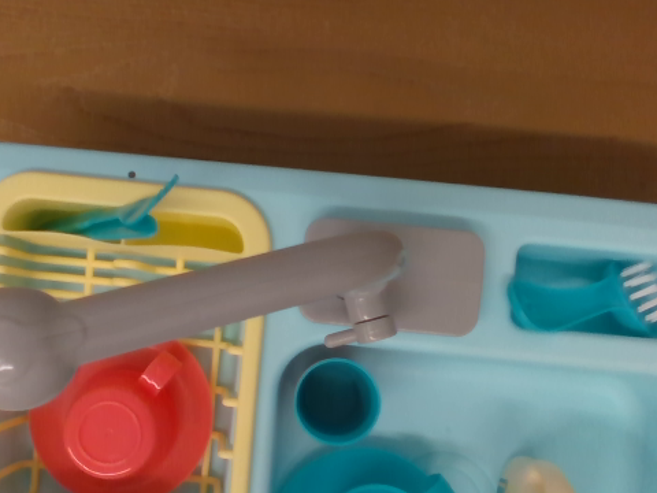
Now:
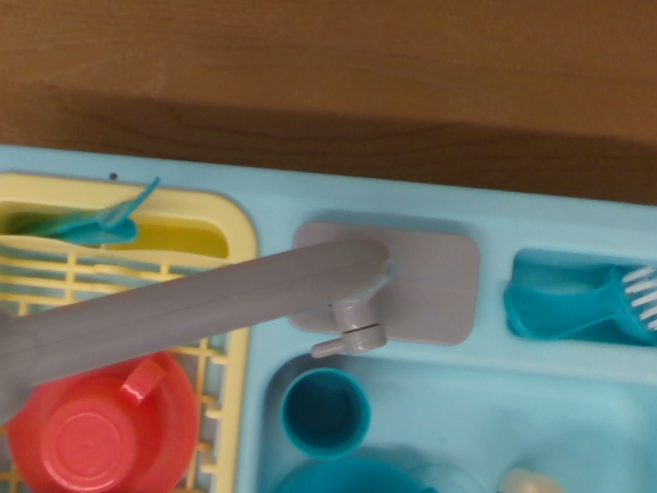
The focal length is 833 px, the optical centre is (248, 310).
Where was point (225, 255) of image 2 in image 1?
[239, 250]
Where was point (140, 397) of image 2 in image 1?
[158, 387]
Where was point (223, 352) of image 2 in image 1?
[238, 344]
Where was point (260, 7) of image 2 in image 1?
[271, 12]
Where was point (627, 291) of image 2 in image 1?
[625, 285]
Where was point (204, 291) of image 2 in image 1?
[234, 279]
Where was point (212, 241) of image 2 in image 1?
[227, 237]
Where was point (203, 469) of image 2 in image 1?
[219, 455]
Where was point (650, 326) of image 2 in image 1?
[648, 319]
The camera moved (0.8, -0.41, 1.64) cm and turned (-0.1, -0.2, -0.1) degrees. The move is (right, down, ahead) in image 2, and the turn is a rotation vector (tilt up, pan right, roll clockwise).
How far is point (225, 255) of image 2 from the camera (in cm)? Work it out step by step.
Same point in image 1: (239, 250)
Lens distortion: small
With the camera's turn undone = (239, 250) rotated by (0.1, 0.2, 0.1) degrees = (242, 249)
Disparity in x = 242 − 225 = 17 px
Pixels from centre = 242 − 248 = -6 px
Depth = (focal length × move right − pixels from centre × move ahead) / disparity = (833 × 0.8 − (-6) × 1.64) / 17 = (666.4 − (-9.84)) / 17 = 676.24 / 17 = 39.8 cm
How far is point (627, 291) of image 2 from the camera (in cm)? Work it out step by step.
Same point in image 1: (625, 285)
Lens distortion: small
With the camera's turn undone = (625, 285) rotated by (0.1, 0.2, 0.1) degrees = (629, 284)
Disparity in y = 284 − 291 = -7 px, too small to triangulate
Depth ≈ 39.2 cm
